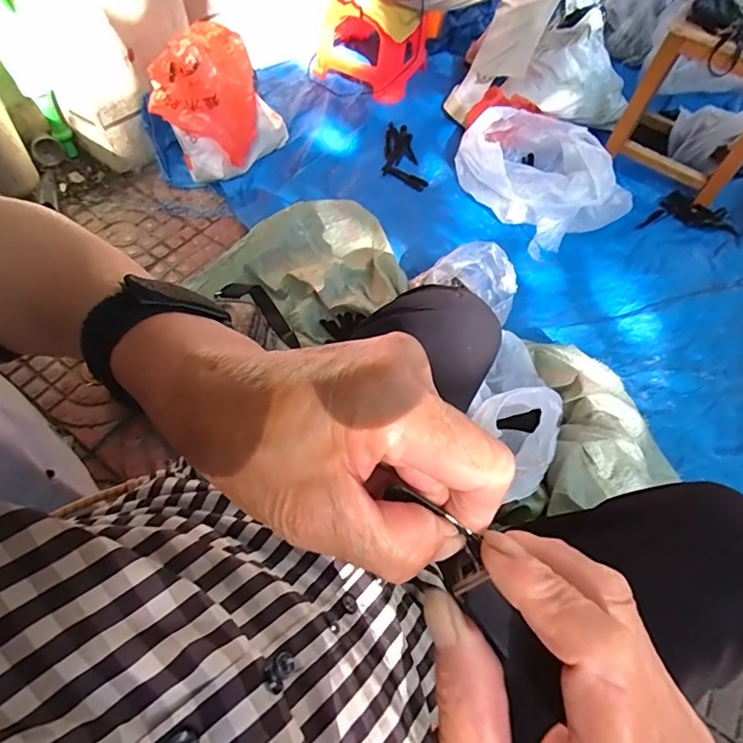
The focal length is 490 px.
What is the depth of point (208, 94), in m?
1.048
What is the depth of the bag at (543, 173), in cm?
128.1
